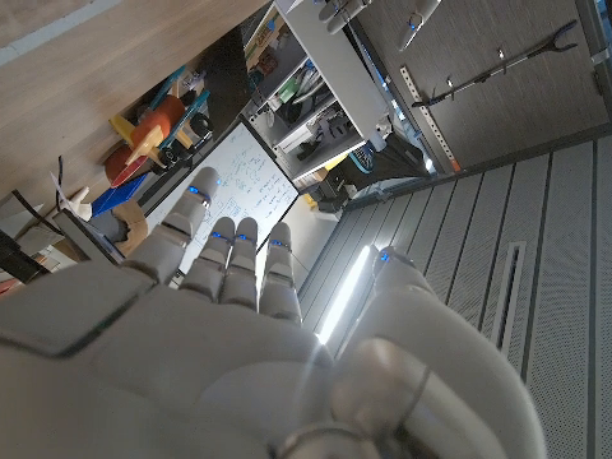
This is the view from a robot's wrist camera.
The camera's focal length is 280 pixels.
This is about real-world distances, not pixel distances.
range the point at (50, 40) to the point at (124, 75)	0.170 m
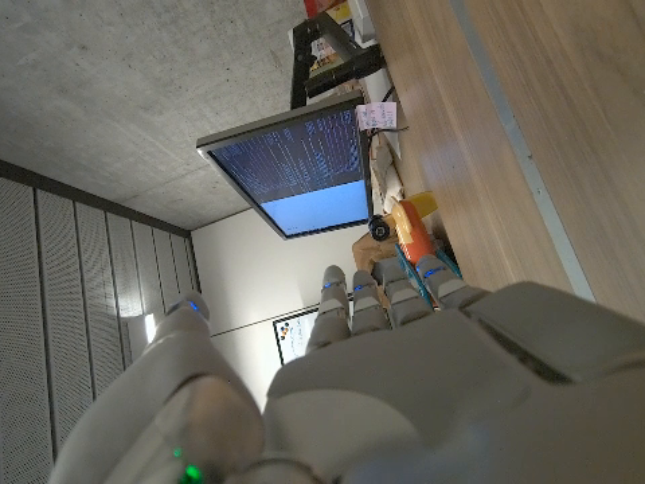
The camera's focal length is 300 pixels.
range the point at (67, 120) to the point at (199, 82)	0.584 m
